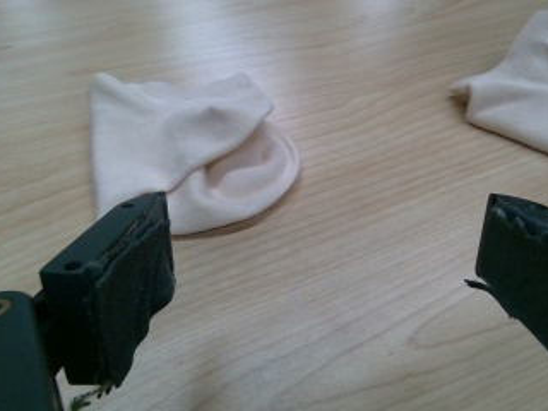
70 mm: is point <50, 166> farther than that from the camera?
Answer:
Yes
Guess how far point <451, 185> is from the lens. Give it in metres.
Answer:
Roughly 0.17 m.
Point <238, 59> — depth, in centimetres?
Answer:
About 24 cm from the camera.
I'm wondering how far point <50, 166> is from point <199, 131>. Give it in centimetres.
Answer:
About 8 cm, straight-line.
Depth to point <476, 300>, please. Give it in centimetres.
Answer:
Approximately 13 cm.
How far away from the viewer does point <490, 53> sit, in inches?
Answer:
The camera is 10 in from point <490, 53>.
